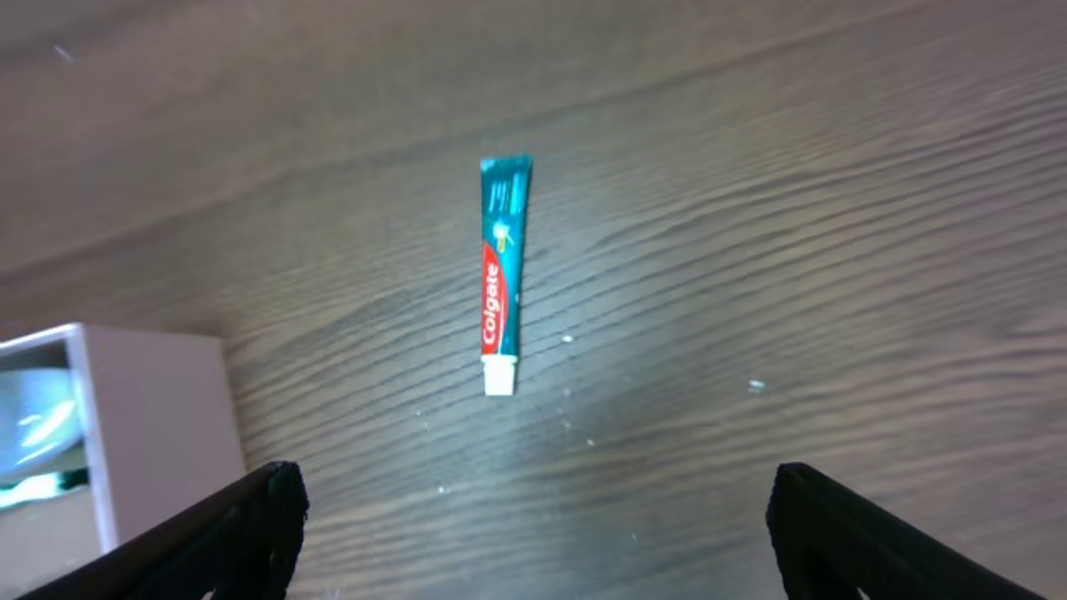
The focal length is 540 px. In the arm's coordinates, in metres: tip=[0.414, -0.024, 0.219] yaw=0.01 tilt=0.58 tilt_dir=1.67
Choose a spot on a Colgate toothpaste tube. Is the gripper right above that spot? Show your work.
Colgate toothpaste tube: at (505, 172)
Spot straight below the gripper: (551, 412)
Offset right in the picture: about -0.029 m
Offset up in the picture: about 0.146 m
Picture right, in the arm's axes = (cos(yaw), sin(yaw)) = (cos(0.01), sin(0.01)) = (1.000, 0.010)
Picture up, in the arm's axes = (-sin(yaw), cos(yaw)) = (-0.010, 1.000)
Move = offset right * picture right + offset up * picture up = -0.029 * (1.000, 0.010) + 0.146 * (-0.010, 1.000) = (-0.030, 0.146) m
New position = tip + move = (0.414, -0.024) + (-0.030, 0.146) = (0.384, 0.122) m
Length of the move = sqrt((-0.030)^2 + 0.146^2) = 0.149 m
Lined up (within 0.02 m)? 0.149 >= 0.02, so no
